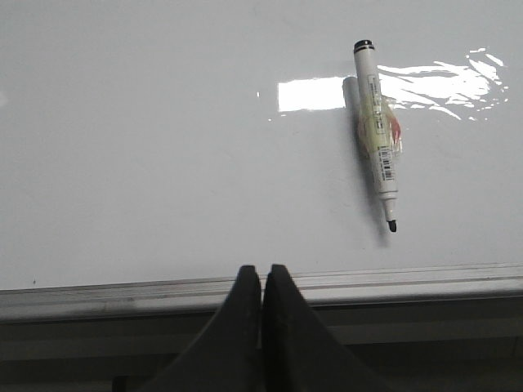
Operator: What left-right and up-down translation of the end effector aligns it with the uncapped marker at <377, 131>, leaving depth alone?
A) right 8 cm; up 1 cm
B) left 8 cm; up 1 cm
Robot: A
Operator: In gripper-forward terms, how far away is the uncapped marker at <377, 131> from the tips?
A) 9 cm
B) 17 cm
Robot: B
